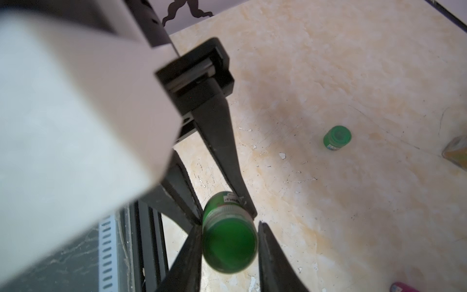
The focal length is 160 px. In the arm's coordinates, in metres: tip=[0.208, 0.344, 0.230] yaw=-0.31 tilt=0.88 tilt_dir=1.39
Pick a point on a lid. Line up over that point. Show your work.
Lid: pixel (230, 246)
Spot straight below the gripper: (228, 234)
Offset right in the picture ≈ 0.002 m
Offset up in the picture ≈ -0.006 m
Picture right, in the arm's axes = (cos(yaw), sin(yaw)) = (cos(-0.31), sin(-0.31)) = (0.952, -0.305)
Picture up, in the arm's axes = (-sin(yaw), cos(yaw)) = (0.305, 0.952)
Move = offset right · picture right + offset up · picture up = 0.002 · (0.952, -0.305) + (-0.006) · (0.305, 0.952) = (0.000, -0.006) m
Goal = tip + move = (0.208, 0.344) + (0.000, -0.006) = (0.208, 0.338) m
Distance to move = √(0.000² + (-0.006)²) = 0.006 m
Lined up already (within 0.02 m)? 0.006 < 0.02, so yes
